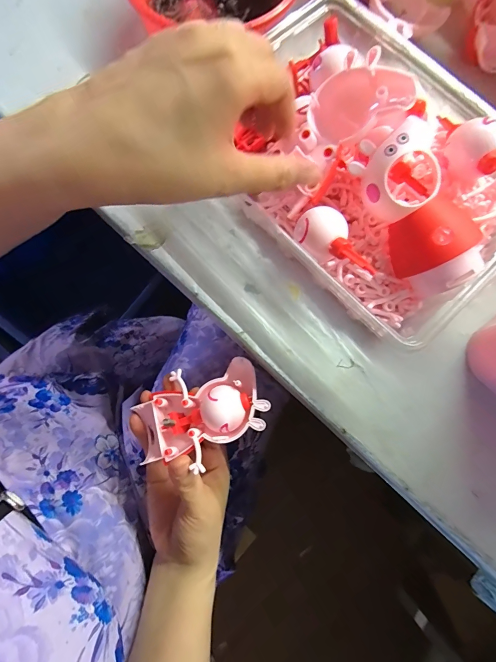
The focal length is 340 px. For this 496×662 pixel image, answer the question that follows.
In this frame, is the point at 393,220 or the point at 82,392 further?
the point at 82,392

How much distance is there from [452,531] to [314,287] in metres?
0.18

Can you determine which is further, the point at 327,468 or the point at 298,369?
the point at 327,468

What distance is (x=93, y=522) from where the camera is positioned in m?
0.28

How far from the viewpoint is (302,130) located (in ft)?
0.75

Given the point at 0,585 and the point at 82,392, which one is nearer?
the point at 0,585

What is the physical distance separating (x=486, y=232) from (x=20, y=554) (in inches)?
14.01

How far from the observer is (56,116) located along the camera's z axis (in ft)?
0.53

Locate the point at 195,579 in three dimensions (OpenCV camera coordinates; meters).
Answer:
(-0.042, 0.203, 0.278)

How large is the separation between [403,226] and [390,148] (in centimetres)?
4.6

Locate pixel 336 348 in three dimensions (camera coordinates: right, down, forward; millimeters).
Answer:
(63, 13, 243)

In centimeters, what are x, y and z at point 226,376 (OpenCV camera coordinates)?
(-1.7, 3.4, 26.0)

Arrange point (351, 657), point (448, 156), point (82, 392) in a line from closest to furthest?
point (448, 156), point (82, 392), point (351, 657)

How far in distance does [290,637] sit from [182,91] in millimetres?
1039

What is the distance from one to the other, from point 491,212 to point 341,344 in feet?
0.45

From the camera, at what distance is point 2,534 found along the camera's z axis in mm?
200

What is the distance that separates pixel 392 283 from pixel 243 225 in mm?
116

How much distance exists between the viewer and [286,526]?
2.922 ft

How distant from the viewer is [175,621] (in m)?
0.27

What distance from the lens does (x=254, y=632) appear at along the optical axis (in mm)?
798

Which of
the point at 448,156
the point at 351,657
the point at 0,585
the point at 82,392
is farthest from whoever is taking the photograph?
the point at 351,657

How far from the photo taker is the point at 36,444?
304mm

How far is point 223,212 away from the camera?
10.24 inches
